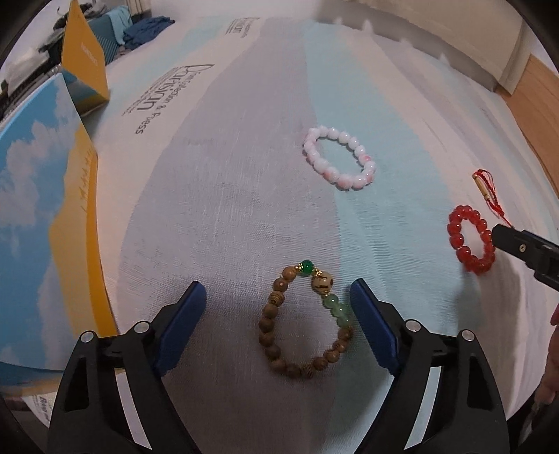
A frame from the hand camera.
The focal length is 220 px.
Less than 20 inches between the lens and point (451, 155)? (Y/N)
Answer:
Y
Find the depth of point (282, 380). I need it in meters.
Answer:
~0.095 meters
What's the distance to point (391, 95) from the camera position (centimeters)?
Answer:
~29.6 centimeters
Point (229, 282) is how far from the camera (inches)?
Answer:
~4.7 inches
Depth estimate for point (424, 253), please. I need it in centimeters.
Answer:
~14.1 centimeters
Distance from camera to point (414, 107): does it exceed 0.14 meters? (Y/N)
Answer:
Y
